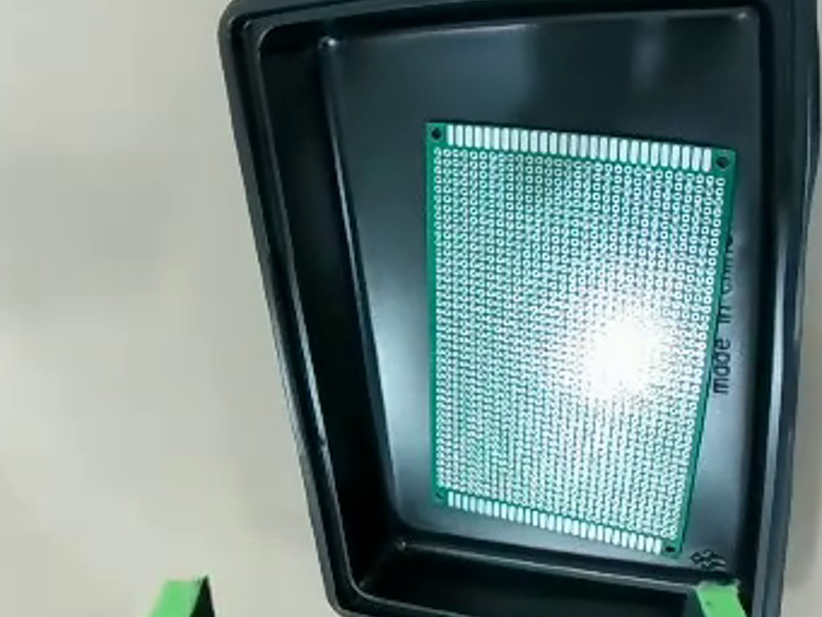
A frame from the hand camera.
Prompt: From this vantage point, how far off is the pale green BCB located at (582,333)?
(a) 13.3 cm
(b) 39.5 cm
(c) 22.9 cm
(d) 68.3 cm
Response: (c) 22.9 cm

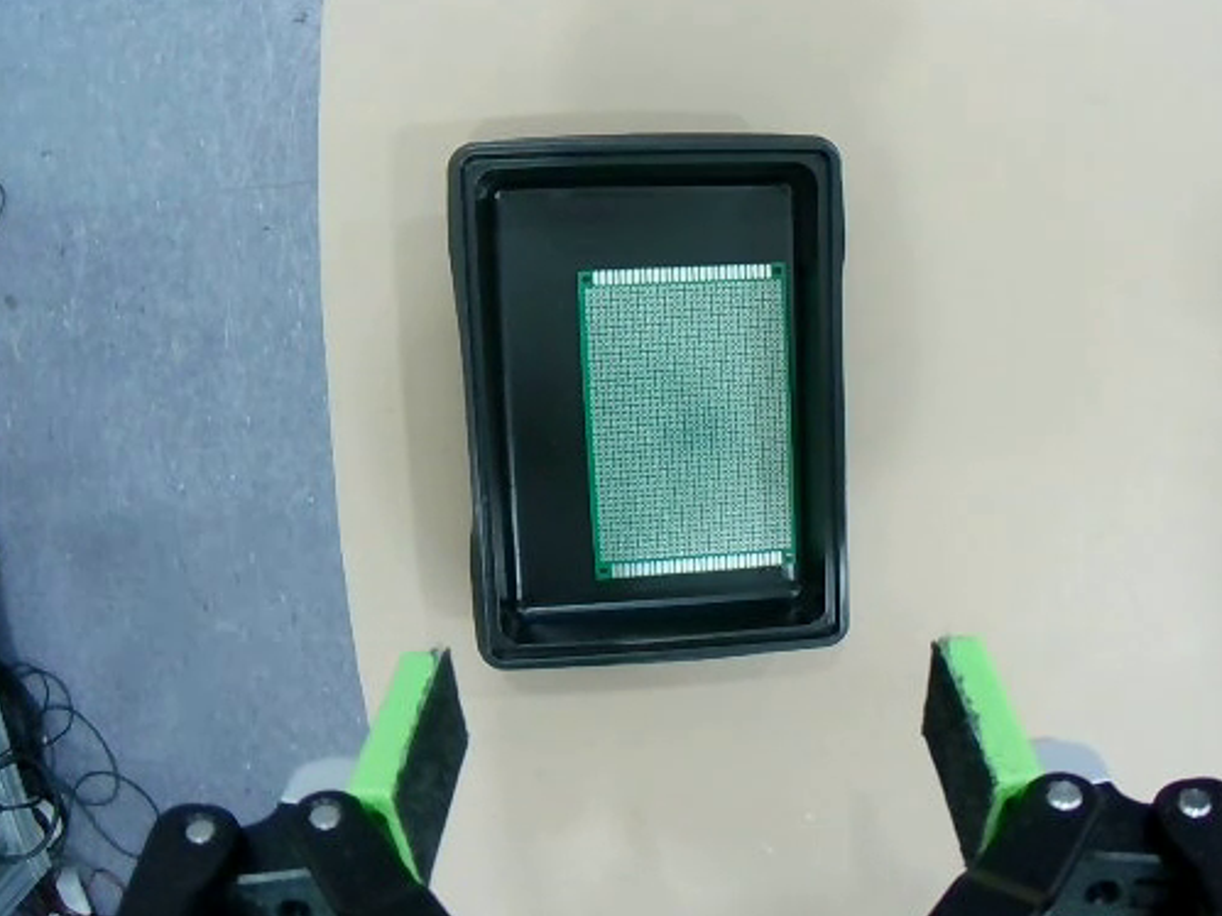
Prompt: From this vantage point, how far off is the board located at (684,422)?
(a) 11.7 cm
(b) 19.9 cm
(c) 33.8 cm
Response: (c) 33.8 cm

